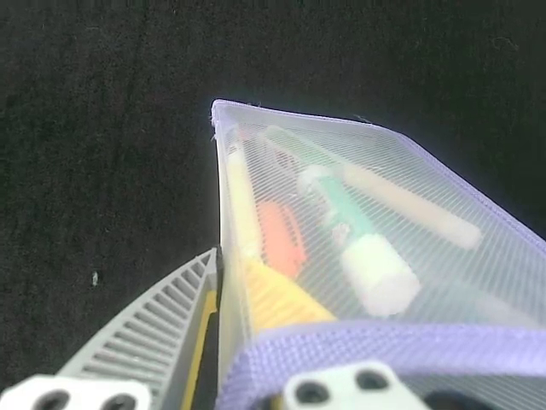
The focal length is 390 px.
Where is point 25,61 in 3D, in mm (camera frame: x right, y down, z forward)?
(-139, -81, 228)

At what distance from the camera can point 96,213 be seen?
0.792 ft

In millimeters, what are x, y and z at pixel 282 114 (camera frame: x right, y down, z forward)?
(12, -53, 241)

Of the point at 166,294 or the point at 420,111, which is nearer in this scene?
the point at 166,294

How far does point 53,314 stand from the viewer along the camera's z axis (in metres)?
0.25

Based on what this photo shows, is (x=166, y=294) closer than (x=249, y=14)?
Yes

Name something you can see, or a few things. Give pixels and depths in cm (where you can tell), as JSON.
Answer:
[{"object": "green-and-white marker", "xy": [358, 248]}, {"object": "cream pen", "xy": [409, 201], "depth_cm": 20.4}]

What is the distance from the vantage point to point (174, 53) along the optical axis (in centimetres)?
23.4

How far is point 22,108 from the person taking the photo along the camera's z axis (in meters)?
0.23

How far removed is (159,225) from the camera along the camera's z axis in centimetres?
24.5

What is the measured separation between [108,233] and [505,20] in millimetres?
288

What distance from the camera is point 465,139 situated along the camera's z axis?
10.07 inches

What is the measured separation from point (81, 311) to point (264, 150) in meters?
0.16

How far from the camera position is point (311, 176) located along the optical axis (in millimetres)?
204

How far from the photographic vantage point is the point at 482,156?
10.17 inches

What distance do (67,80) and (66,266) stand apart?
0.370 feet

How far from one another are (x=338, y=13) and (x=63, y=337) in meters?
0.27

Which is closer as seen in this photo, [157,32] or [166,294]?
[166,294]
